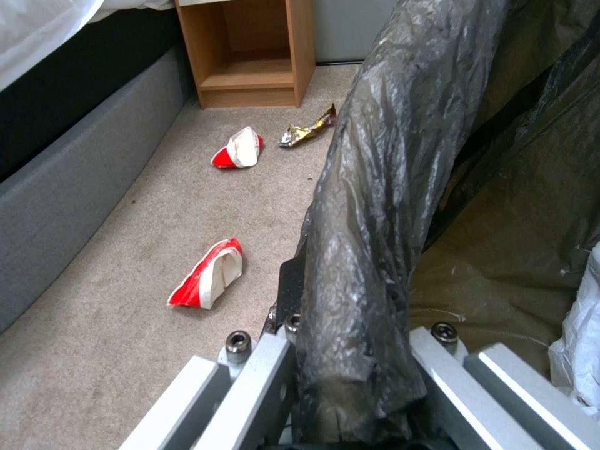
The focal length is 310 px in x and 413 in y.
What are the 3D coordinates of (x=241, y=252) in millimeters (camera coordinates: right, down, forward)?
(-117, 35, 624)

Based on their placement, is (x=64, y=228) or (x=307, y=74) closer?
(x=64, y=228)

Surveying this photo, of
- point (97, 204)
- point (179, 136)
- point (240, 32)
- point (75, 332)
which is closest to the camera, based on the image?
point (75, 332)

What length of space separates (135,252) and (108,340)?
0.560 feet

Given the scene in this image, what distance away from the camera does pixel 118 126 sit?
2.416ft

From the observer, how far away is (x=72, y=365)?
0.51 metres

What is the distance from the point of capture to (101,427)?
0.45m

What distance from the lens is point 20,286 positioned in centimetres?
55.5

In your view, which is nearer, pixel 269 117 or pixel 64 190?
pixel 64 190

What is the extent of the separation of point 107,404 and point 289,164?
0.57m

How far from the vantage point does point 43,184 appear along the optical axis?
0.57 meters

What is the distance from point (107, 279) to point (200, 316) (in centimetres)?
22.5

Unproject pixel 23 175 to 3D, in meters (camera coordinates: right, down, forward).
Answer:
(-0.492, -0.073, 0.543)

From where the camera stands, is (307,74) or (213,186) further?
(307,74)

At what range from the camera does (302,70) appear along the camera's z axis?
1.05 meters

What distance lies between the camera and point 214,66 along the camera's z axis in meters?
1.12

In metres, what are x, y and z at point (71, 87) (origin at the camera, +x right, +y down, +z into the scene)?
(-0.467, -0.219, 0.622)

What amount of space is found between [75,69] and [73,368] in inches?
17.61

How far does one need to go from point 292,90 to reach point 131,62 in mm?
471

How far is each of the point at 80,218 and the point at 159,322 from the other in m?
0.27

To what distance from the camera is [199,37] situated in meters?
1.00

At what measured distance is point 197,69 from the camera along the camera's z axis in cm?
101.2

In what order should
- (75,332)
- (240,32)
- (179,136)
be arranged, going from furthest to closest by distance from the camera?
(240,32), (179,136), (75,332)
